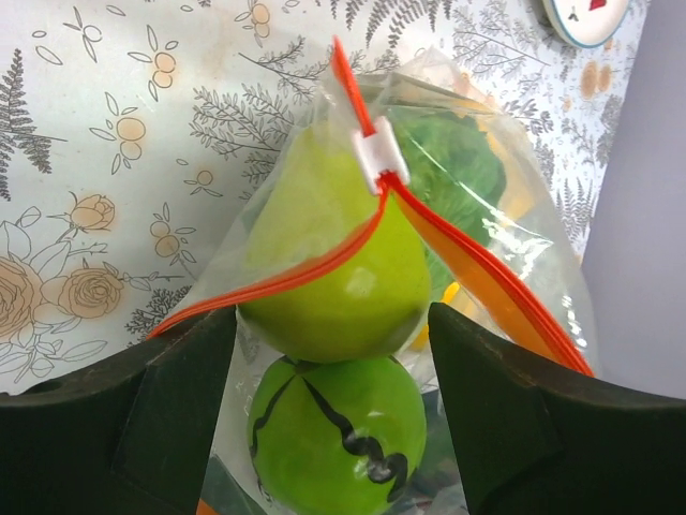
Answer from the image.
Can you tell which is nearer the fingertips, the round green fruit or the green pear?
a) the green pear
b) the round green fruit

a

